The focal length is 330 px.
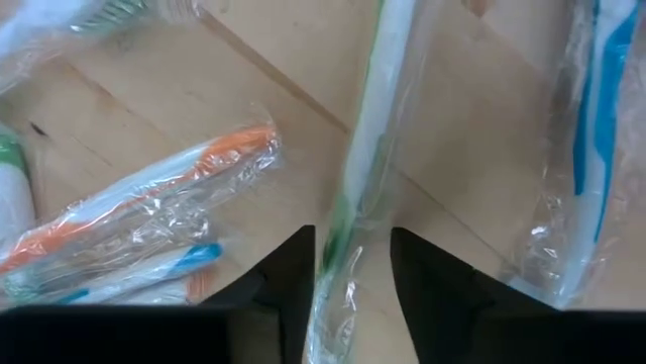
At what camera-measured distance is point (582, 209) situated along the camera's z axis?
0.292 feet

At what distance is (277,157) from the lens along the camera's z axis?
10.7cm

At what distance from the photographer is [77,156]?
12.3 centimetres

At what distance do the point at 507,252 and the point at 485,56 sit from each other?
61 millimetres

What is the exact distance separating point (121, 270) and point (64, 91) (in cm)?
7.0

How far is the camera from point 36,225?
13.9 cm

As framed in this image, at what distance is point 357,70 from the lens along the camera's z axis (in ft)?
0.300

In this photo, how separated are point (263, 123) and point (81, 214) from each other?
0.075 meters

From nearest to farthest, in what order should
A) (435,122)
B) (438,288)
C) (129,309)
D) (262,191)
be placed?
(129,309), (438,288), (435,122), (262,191)

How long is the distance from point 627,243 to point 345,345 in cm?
10.2

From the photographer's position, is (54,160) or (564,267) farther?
(54,160)

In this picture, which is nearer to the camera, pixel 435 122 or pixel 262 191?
pixel 435 122

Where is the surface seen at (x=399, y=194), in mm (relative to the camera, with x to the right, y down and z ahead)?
(24, 4, 104)

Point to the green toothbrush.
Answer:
[355, 192]

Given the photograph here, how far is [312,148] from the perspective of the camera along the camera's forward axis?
103 millimetres

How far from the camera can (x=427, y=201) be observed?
10.3 centimetres

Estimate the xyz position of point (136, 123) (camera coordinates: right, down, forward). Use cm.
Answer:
(-6.4, -2.1, 11.2)

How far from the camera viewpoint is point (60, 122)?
118mm
